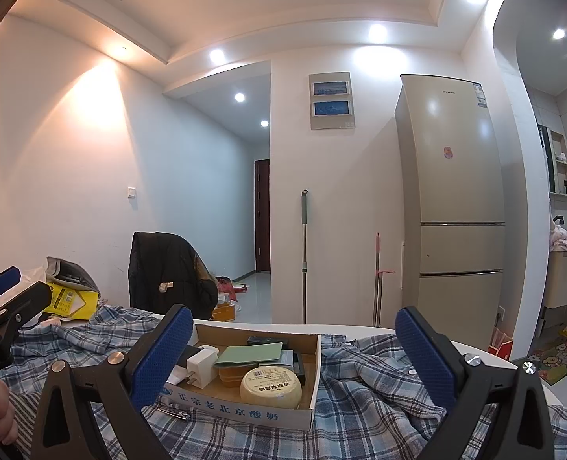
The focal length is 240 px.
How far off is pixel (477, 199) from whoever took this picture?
Its depth is about 3.0ft.

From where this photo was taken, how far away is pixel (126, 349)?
The depth is 1.1ft.

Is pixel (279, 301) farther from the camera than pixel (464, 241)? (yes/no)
yes

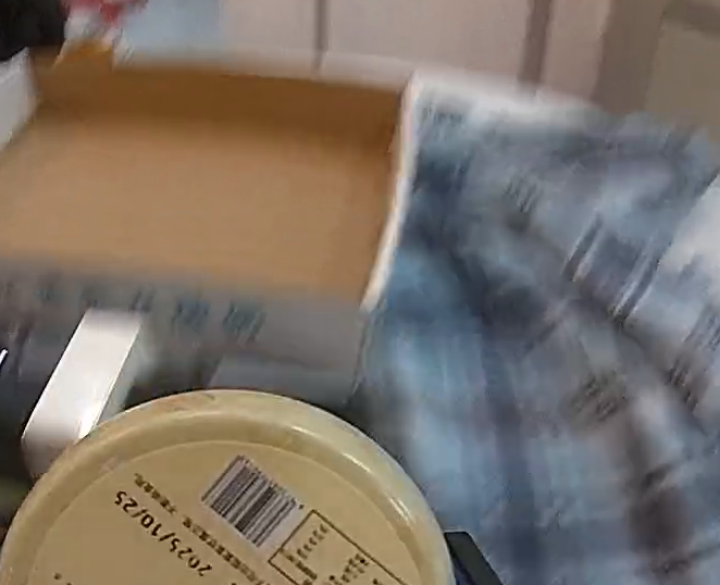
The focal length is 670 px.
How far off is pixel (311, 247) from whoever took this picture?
Its depth is about 1.0ft.

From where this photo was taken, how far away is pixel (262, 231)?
The depth is 1.0ft.

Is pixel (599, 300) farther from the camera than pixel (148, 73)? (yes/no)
no

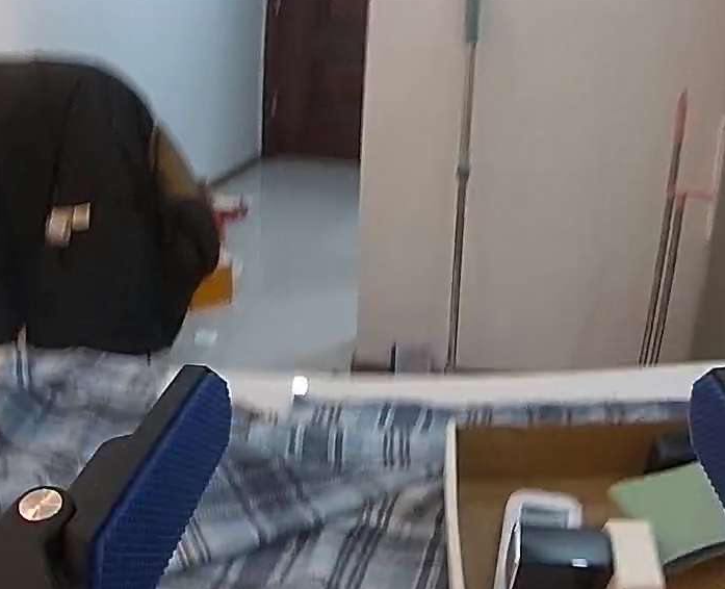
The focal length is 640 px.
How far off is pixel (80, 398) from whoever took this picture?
Its depth is about 1.3ft.

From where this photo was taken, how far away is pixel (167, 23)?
The depth is 9.4ft.

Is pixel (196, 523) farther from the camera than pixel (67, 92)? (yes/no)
no

